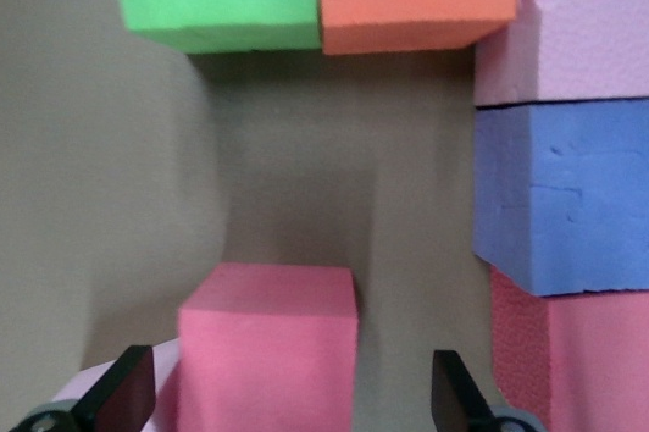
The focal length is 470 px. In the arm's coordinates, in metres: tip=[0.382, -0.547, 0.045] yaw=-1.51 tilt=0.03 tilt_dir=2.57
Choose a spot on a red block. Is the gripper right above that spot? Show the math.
Red block: pixel (267, 367)
Where the gripper would land: (293, 374)
Gap right in the image ≈ -0.008 m
Gap up in the image ≈ 0.007 m
Image right, in the arm's axes = (cos(yaw), sin(yaw)) = (cos(-1.51), sin(-1.51)) = (0.061, -0.998)
Image up, in the arm's axes = (-sin(yaw), cos(yaw)) = (0.998, 0.061)
Move = gap right × image right + gap up × image up = -0.008 × (0.061, -0.998) + 0.007 × (0.998, 0.061) = (0.006, 0.008) m
New position = tip + move = (0.382, -0.547) + (0.006, 0.008) = (0.388, -0.539) m
Distance to move = √(0.006² + 0.008²) = 0.010 m
Lined up (within 0.02 m)? 0.010 < 0.02, so yes
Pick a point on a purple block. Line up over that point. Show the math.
Purple block: pixel (631, 14)
Where the gripper would land: (293, 374)
Gap right in the image ≈ 0.103 m
Gap up in the image ≈ 0.117 m
Image right, in the arm's axes = (cos(yaw), sin(yaw)) = (cos(-1.51), sin(-1.51)) = (0.061, -0.998)
Image up, in the arm's axes = (-sin(yaw), cos(yaw)) = (0.998, 0.061)
Move = gap right × image right + gap up × image up = 0.103 × (0.061, -0.998) + 0.117 × (0.998, 0.061) = (0.123, -0.096) m
New position = tip + move = (0.382, -0.547) + (0.123, -0.096) = (0.505, -0.643) m
Distance to move = √(0.123² + (-0.096)²) = 0.156 m
Lined up already (within 0.02 m)? 0.156 ≥ 0.02, so no
